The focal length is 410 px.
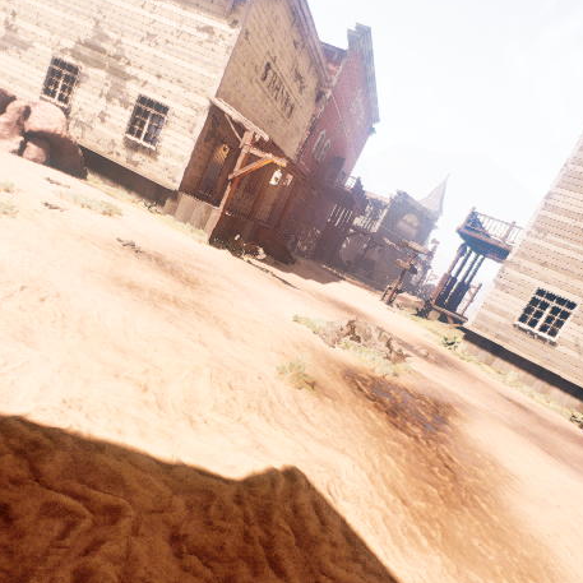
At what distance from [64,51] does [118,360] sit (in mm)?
16071

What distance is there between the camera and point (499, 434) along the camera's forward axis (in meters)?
6.78

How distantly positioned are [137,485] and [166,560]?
48 centimetres

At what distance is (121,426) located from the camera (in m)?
2.58

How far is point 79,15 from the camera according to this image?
14420 millimetres

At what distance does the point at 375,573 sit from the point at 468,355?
14807 millimetres

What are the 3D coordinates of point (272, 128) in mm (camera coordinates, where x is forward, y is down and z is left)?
(18603, -7249, 924)

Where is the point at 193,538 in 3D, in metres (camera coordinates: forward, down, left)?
(2.02, 1.29, 0.51)

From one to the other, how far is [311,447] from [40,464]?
85.3 inches

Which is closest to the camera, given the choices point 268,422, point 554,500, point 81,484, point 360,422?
point 81,484

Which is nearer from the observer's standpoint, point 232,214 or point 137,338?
point 137,338

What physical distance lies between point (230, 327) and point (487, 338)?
516 inches

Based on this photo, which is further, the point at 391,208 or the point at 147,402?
the point at 391,208

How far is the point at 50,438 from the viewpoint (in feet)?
7.23

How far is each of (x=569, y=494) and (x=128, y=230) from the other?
8971 mm

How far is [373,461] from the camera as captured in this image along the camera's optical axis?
384cm

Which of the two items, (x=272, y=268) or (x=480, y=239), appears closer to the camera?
(x=272, y=268)

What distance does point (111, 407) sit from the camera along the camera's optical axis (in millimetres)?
2699

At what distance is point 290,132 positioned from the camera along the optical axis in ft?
68.1

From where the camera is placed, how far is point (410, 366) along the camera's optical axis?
8.69 m

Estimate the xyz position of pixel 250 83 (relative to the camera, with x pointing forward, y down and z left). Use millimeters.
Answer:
(15122, -7501, 1537)

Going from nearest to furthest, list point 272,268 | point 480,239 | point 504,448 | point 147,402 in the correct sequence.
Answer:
point 147,402
point 504,448
point 272,268
point 480,239

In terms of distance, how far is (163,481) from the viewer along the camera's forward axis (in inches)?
91.0
